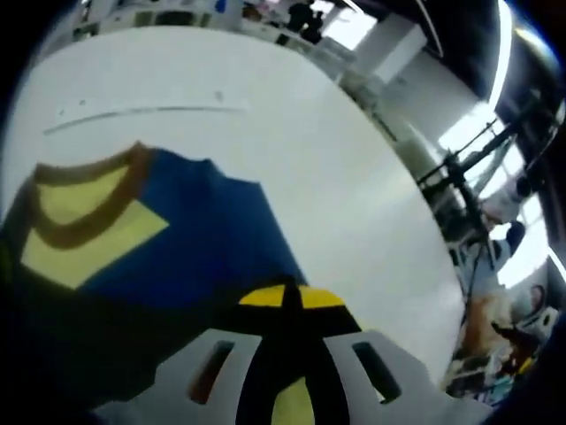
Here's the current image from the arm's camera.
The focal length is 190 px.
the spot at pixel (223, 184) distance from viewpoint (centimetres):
14.3
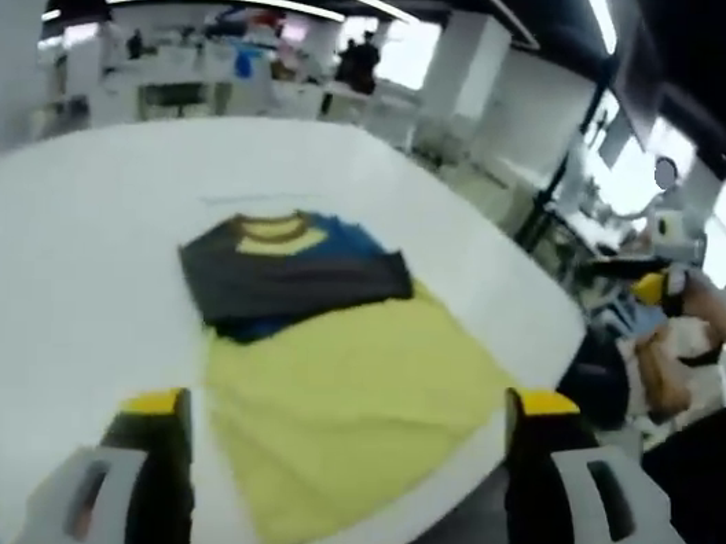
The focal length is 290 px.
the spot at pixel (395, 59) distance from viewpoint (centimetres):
460.2
